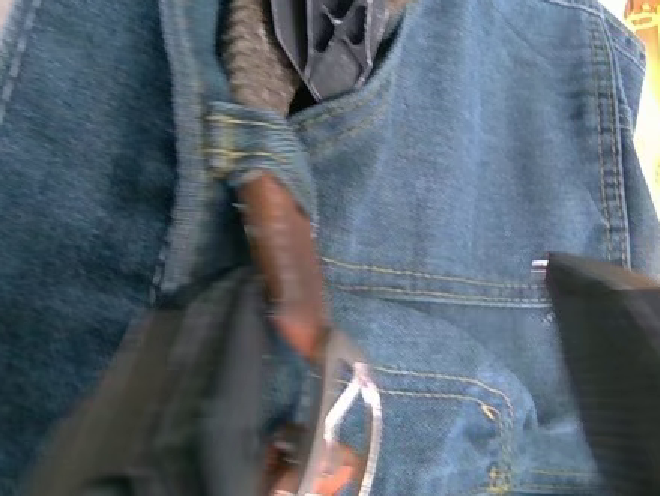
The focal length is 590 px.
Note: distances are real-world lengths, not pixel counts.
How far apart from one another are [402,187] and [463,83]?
63mm

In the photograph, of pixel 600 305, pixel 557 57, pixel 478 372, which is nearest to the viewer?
pixel 600 305

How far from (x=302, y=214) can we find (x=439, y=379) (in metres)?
0.09

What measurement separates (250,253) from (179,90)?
0.109 feet

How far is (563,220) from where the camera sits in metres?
0.25

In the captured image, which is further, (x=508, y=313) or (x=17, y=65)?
(x=508, y=313)

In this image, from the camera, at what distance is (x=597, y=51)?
0.27 m

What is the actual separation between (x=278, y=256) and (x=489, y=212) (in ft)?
0.46

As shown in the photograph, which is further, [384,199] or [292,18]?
[384,199]

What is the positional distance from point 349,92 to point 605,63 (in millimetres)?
180

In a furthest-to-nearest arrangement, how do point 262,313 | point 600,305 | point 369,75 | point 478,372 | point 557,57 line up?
point 557,57 → point 478,372 → point 369,75 → point 262,313 → point 600,305

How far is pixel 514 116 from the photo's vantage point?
9.88 inches

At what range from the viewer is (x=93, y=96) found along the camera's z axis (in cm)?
10.5

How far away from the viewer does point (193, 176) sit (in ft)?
0.36

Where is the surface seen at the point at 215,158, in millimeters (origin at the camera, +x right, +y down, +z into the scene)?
(-21, -16, 108)

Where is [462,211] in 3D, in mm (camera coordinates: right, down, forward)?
(48, -13, 212)

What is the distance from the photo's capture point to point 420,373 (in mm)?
173

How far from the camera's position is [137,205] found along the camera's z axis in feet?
0.35

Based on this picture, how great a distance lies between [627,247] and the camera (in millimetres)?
252

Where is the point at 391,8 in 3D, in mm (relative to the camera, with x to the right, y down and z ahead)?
(15, -59, 144)

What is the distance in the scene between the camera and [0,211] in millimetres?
95

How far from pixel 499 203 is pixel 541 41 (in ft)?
0.28

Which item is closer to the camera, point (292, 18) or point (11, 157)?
point (11, 157)
